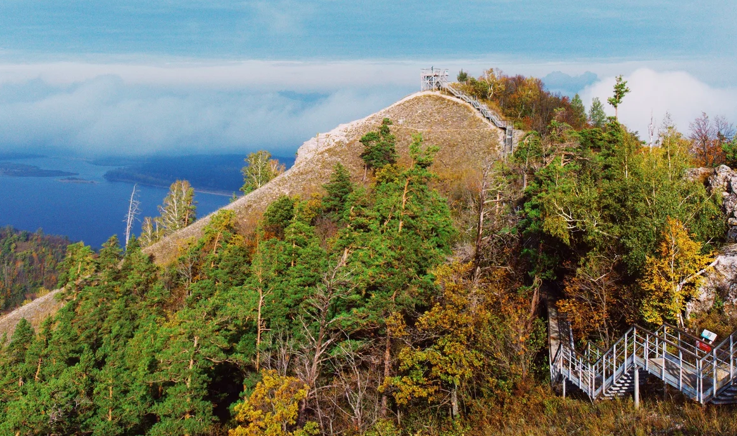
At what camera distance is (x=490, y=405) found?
2481cm

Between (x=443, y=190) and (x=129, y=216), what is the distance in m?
36.7

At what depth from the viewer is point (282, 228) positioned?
5229 cm

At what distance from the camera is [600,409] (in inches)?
793

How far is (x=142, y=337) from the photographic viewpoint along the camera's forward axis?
37.2m

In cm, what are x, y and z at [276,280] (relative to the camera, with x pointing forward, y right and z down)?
(3457, -549, 365)

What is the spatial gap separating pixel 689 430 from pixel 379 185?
33630 millimetres

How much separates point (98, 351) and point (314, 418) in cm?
1859

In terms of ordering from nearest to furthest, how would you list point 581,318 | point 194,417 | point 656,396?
point 656,396
point 581,318
point 194,417

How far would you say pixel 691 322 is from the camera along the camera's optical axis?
22061mm

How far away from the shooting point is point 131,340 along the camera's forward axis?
3783 centimetres

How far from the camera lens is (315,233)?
43091mm

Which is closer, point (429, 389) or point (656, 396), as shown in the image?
point (656, 396)

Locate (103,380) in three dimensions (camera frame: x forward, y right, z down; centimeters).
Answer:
(3324, -1528, 932)

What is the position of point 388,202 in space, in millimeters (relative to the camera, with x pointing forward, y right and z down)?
(32570, 1008, -849)

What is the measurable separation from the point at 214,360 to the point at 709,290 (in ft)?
74.7

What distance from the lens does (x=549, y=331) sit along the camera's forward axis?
27.4 m

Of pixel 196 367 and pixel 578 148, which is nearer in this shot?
pixel 196 367

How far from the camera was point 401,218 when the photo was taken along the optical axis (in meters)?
31.2

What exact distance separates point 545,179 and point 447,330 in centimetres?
1084

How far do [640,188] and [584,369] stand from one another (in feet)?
24.8

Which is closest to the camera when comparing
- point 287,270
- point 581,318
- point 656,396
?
point 656,396

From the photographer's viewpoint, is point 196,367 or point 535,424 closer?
point 535,424
